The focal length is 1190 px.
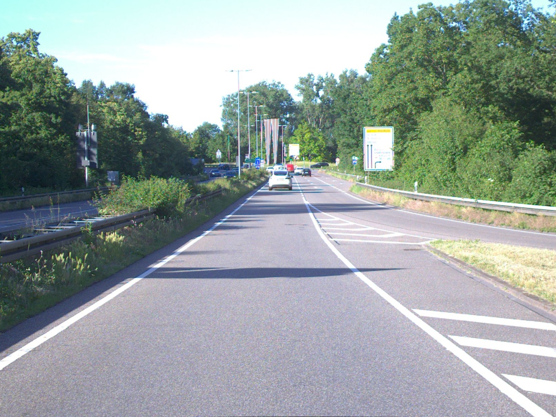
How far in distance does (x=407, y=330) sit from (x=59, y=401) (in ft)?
16.4

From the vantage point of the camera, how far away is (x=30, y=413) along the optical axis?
8.04 metres

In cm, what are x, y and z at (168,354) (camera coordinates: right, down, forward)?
(-99, 131, 1072)

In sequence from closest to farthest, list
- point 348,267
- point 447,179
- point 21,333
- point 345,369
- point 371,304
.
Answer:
point 345,369 < point 21,333 < point 371,304 < point 348,267 < point 447,179

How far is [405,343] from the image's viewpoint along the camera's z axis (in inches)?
449

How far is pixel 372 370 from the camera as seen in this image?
9939 mm

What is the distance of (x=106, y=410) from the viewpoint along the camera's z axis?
26.8 ft

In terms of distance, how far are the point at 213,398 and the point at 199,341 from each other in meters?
3.06

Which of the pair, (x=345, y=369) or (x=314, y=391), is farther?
(x=345, y=369)

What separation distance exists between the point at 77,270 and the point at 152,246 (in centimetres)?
819

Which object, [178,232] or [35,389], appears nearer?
[35,389]

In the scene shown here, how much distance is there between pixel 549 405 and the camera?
326 inches

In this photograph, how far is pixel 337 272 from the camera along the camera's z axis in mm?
20300

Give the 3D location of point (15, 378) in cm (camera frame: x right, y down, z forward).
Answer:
(-207, 133, 942)

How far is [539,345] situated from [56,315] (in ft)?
18.4

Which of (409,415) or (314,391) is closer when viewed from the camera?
(409,415)

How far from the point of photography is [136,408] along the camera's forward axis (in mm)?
8289

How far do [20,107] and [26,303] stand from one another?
61177 mm

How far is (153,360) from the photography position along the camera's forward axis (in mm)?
10395

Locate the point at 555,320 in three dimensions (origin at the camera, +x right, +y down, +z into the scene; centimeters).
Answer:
(314, 127, 1348)

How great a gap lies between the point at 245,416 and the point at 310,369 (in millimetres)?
2033

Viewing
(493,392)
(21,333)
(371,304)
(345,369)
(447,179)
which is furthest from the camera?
(447,179)

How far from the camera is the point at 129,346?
11.2 metres
